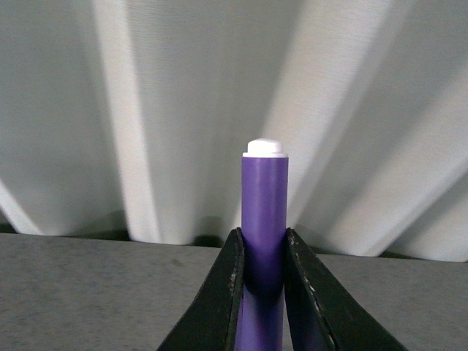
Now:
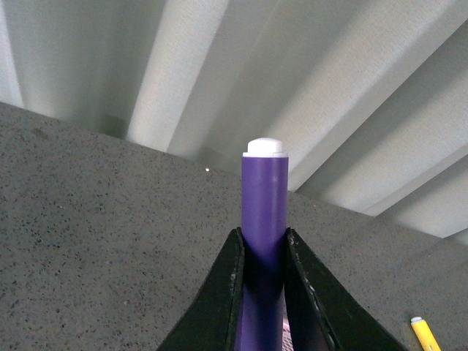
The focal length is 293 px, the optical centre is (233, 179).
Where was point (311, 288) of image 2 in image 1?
on the gripper
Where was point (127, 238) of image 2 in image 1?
hidden
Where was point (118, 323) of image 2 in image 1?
out of view
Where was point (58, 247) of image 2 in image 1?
out of view
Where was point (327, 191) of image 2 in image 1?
[416, 241]
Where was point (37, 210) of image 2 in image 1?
hidden
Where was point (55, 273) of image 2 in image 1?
out of view
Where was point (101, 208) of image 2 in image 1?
hidden
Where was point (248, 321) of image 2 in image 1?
moved
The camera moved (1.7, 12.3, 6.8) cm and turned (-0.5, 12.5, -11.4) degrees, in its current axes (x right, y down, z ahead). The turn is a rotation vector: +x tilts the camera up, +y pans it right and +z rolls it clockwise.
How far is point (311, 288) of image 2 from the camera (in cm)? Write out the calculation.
Same point in image 1: it moves with the camera, so can't triangulate
Depth by eye ≈ 7.0 cm
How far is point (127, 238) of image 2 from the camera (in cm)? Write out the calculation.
Same point in image 1: hidden, so can't triangulate
Depth by eye ≈ 25.5 cm
